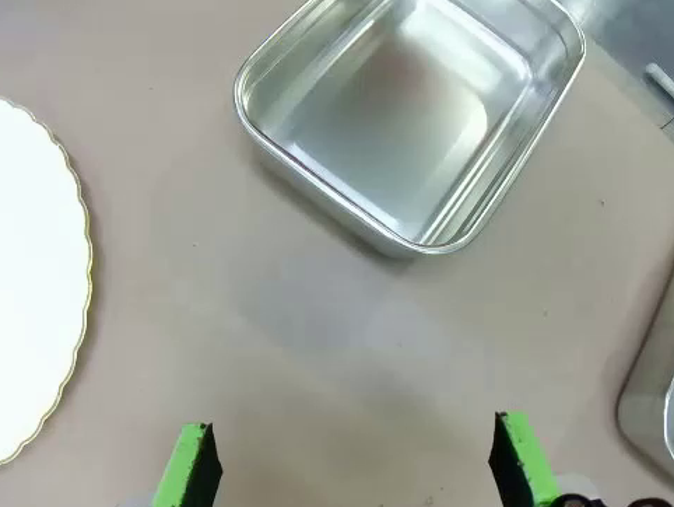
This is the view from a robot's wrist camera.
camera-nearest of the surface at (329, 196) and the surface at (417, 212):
the surface at (329, 196)
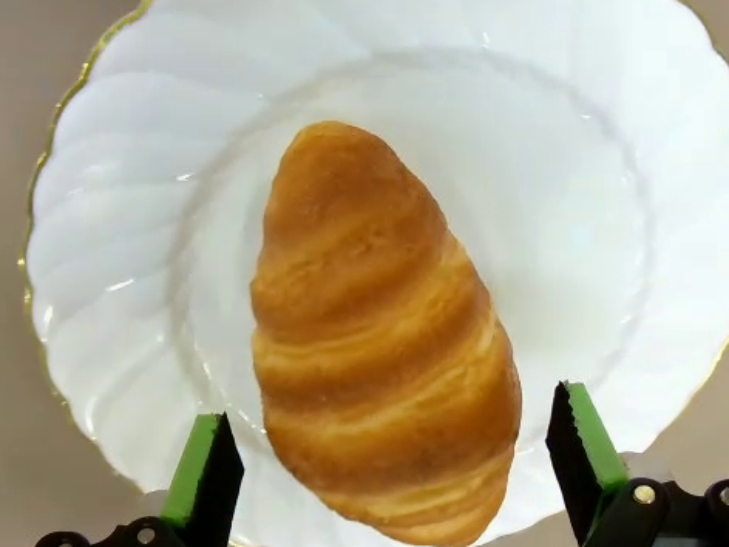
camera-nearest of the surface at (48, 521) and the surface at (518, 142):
the surface at (518, 142)
